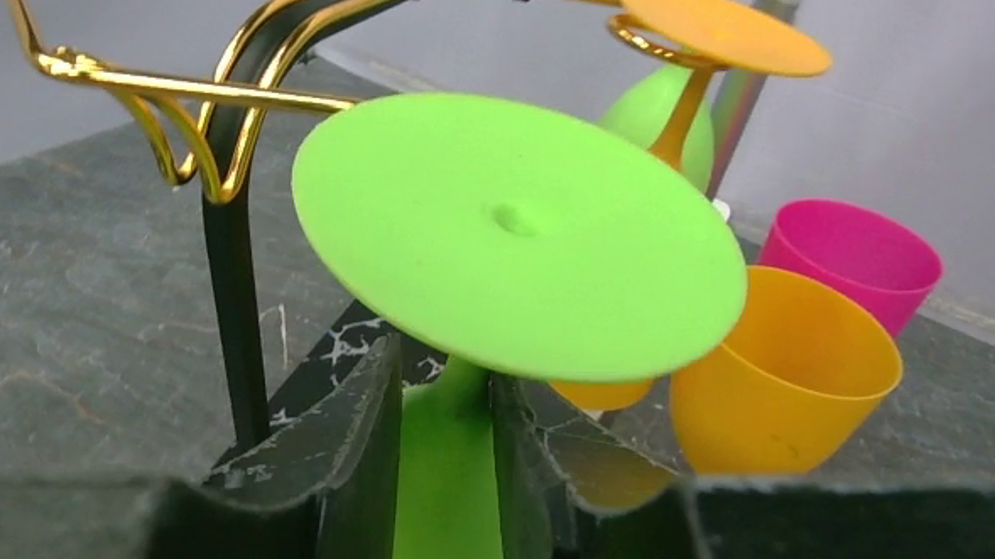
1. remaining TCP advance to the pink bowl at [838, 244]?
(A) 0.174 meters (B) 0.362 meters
A
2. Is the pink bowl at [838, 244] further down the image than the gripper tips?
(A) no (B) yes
A
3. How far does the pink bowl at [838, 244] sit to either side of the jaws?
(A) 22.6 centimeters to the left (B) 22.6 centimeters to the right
B
